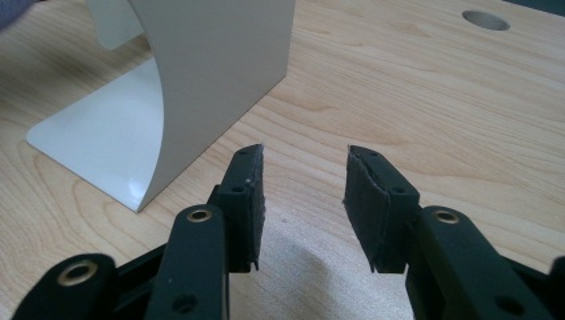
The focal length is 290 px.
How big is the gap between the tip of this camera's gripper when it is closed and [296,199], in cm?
3.2

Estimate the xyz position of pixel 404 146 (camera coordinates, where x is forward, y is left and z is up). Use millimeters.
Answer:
(173, -73, 8)

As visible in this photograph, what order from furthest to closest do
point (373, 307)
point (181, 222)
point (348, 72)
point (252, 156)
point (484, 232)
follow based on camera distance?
point (348, 72), point (484, 232), point (373, 307), point (252, 156), point (181, 222)

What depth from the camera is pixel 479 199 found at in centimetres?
15.1

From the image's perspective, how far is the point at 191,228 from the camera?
6.3cm

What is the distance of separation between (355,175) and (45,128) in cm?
16.7

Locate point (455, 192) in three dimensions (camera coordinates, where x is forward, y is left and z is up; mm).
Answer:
(153, -92, -17)

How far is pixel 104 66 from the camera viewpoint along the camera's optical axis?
19.9 cm

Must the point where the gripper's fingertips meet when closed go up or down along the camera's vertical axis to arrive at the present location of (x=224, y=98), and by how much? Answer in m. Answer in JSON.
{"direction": "up", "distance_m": 0.038}

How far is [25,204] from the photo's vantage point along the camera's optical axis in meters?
0.127

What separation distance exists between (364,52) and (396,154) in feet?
0.377

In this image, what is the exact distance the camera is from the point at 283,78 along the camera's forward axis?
0.678ft

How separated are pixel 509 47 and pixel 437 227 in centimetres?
30.5

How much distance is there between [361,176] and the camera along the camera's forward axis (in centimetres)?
8.9

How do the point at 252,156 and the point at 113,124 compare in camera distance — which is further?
the point at 113,124

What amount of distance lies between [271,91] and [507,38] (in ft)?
0.866

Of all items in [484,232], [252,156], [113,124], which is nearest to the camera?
[252,156]

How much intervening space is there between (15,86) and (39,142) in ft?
0.192

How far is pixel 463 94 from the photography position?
21.6 cm

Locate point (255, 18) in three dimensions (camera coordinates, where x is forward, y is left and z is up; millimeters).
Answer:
(138, 13, 68)

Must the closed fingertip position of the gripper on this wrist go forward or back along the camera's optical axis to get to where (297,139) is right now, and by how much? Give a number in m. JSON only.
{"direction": "forward", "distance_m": 0.056}

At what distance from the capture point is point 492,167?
16.8cm

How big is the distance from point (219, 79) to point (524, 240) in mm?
163

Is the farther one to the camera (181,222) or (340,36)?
(340,36)

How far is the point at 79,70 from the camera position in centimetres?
19.3

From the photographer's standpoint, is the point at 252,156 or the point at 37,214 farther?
the point at 37,214

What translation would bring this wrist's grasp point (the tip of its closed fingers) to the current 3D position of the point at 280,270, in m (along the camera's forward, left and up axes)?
(0.006, 0.009, -0.039)
